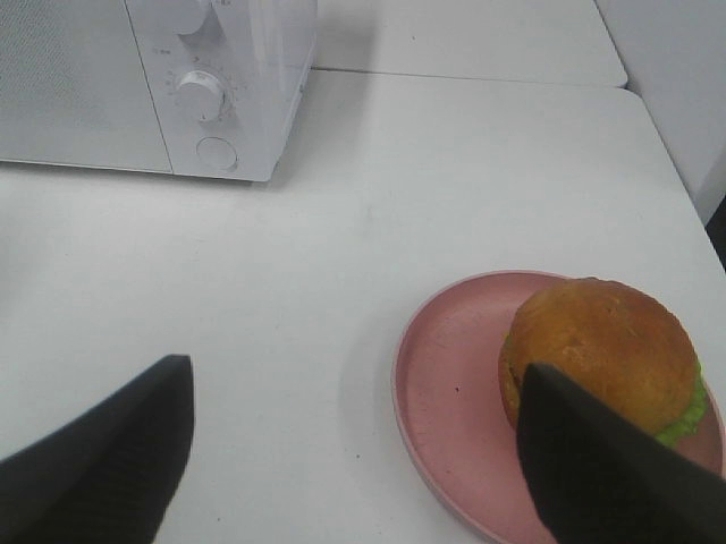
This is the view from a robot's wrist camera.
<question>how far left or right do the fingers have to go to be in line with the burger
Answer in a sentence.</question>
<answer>I'd say 13 centimetres right.</answer>
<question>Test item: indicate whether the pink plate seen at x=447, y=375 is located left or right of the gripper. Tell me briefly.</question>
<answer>Right.</answer>
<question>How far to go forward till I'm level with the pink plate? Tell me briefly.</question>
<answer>24 centimetres along the approach axis.</answer>
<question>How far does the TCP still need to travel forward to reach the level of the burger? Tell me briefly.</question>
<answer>About 16 centimetres, forward only.</answer>
